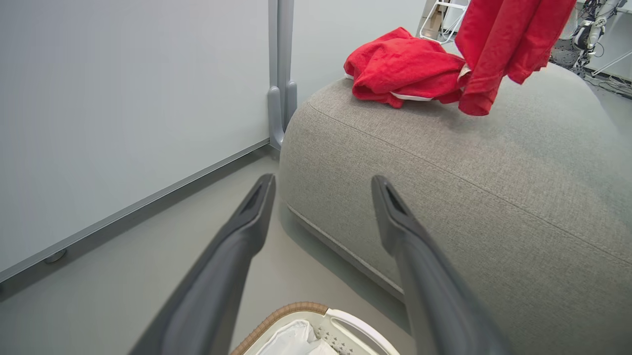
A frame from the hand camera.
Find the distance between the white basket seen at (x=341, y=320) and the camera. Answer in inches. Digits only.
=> 11.8
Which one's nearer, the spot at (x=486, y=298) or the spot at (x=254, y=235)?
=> spot at (x=254, y=235)
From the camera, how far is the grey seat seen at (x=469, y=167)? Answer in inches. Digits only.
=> 11.3
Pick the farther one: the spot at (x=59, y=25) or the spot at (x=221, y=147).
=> spot at (x=221, y=147)
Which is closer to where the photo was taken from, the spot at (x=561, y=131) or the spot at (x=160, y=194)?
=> spot at (x=561, y=131)
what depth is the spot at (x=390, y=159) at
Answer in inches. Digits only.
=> 12.5
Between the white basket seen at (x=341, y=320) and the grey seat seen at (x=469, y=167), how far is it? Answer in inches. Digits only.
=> 9.7
